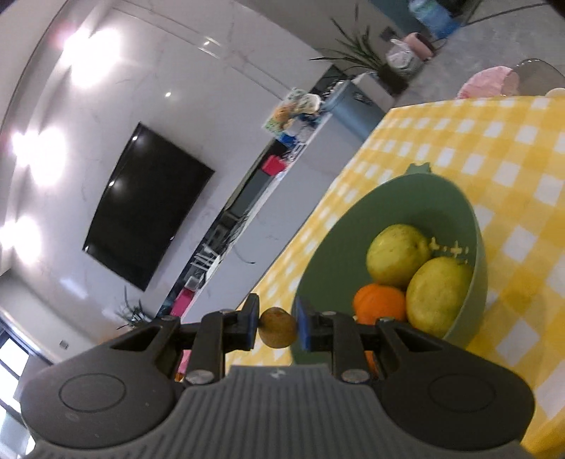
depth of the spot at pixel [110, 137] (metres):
1.674
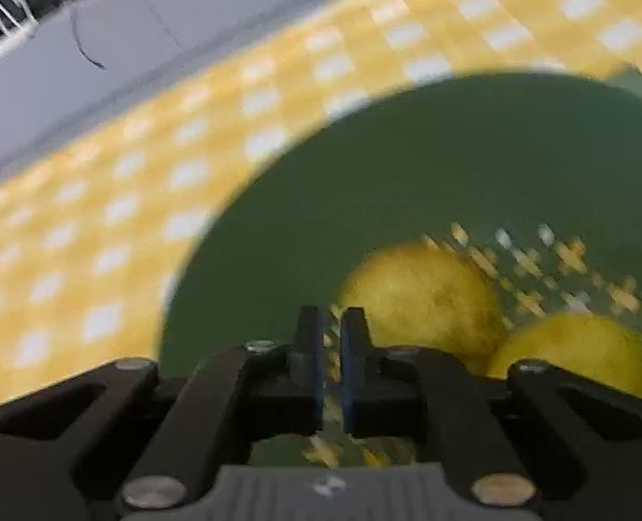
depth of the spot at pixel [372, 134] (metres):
0.236
